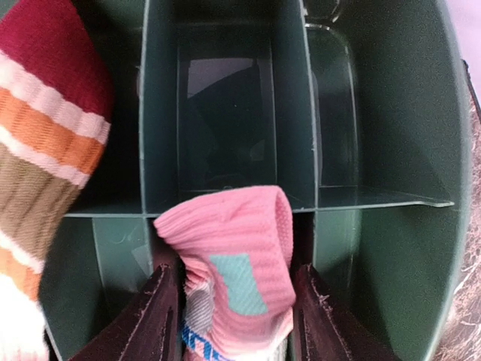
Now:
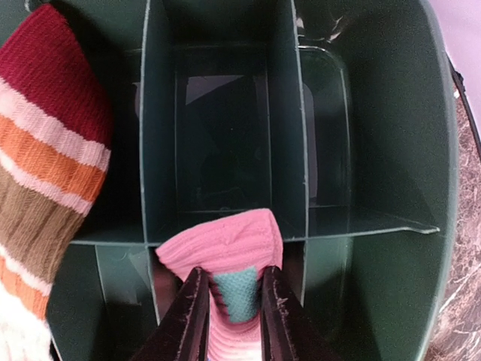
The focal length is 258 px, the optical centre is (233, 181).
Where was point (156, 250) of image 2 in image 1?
[154, 222]
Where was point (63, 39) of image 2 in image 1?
[65, 13]
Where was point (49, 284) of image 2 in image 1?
[42, 261]
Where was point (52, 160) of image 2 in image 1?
[49, 131]
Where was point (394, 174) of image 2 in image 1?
[403, 150]
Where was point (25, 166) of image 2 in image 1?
[21, 137]
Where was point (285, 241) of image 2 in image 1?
[294, 212]
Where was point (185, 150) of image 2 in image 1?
[187, 127]
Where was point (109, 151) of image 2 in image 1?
[108, 124]
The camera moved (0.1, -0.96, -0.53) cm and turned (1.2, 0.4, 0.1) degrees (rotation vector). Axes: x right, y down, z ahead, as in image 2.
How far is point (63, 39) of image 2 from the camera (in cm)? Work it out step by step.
Same point in image 1: (65, 13)
Lens distortion: too large to triangulate
Depth by eye: about 9.0 cm
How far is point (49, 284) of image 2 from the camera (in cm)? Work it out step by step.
Same point in image 1: (42, 261)
Lens distortion: too large to triangulate
Depth by eye: about 8.0 cm
